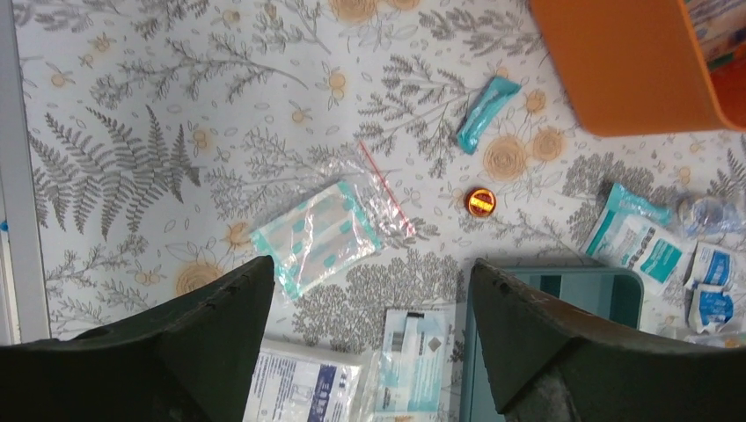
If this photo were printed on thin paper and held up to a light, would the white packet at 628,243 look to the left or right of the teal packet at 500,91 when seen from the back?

left

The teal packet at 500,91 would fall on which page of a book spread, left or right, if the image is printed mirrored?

left

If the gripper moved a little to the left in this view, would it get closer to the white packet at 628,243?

no

